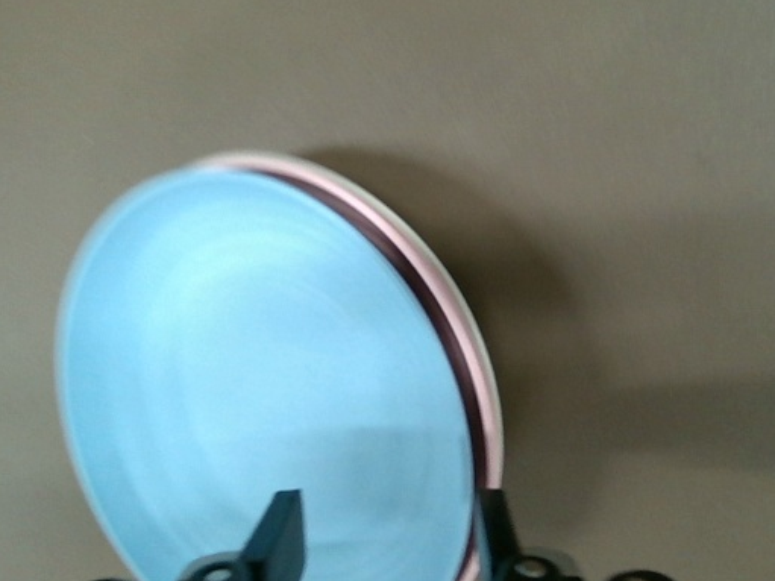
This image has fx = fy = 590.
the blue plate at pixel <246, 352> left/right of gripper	left
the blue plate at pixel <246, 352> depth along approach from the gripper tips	8.4 centimeters
